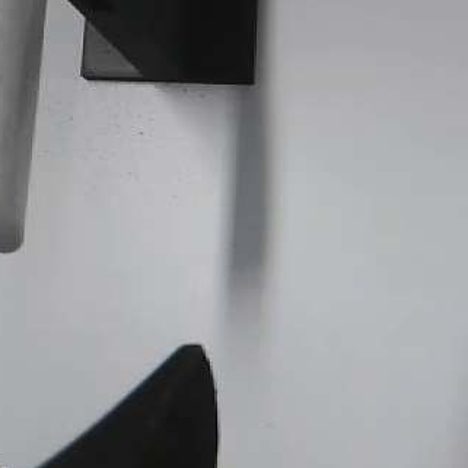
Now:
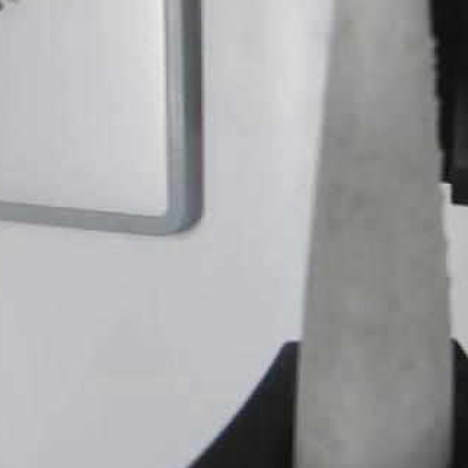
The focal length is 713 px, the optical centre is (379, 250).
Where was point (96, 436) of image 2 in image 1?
out of view
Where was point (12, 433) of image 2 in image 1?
out of view
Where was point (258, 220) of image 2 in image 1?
hidden
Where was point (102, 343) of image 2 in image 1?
out of view
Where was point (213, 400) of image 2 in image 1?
out of view
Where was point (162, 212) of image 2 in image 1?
out of view
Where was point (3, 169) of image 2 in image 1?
out of view
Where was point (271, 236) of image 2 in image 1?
hidden
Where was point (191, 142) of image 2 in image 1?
out of view
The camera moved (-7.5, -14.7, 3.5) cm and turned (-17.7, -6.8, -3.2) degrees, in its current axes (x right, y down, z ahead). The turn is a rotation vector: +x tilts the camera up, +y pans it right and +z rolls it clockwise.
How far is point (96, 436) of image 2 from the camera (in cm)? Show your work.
Same point in image 1: out of view, so can't triangulate
Depth ~ 30.7 cm
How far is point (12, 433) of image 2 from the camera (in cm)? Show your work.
Same point in image 1: out of view, so can't triangulate
Depth ~ 31.3 cm
